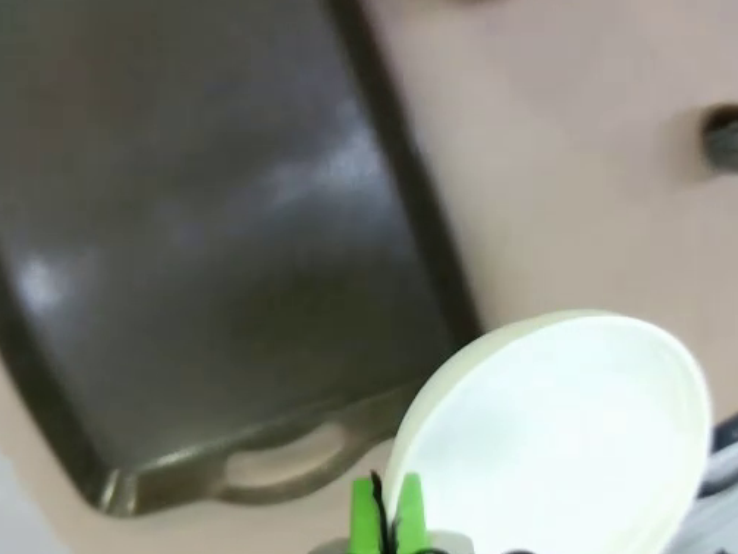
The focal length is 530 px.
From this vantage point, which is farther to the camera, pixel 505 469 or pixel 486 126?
pixel 486 126

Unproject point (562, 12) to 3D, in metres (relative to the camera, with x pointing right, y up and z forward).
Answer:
(0.118, 0.164, 0.285)

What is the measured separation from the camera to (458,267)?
0.942 feet

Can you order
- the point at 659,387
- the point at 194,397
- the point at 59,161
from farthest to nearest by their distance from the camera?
the point at 194,397
the point at 59,161
the point at 659,387

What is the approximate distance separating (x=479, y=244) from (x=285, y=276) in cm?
11.5

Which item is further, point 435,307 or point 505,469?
point 435,307

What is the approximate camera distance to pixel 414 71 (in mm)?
285

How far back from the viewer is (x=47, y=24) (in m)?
0.253

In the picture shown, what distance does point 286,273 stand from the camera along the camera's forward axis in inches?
11.92

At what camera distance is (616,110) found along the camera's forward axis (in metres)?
0.302

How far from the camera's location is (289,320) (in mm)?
309

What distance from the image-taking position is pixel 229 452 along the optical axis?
0.324 m

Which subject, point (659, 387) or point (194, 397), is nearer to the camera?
point (659, 387)

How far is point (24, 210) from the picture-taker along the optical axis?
0.275 m

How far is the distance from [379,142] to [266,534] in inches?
10.75

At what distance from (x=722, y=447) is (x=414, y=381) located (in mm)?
500

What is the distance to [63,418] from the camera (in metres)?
0.300

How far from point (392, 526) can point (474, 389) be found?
0.047 m

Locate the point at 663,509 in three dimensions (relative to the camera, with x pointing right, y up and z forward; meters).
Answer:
(0.098, -0.076, 0.145)

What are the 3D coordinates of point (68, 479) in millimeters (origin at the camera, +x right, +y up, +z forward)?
(-213, -141, 315)

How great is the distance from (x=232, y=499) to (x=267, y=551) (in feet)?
0.251

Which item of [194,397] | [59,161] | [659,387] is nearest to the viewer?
[659,387]

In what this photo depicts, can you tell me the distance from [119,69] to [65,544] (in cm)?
34.4
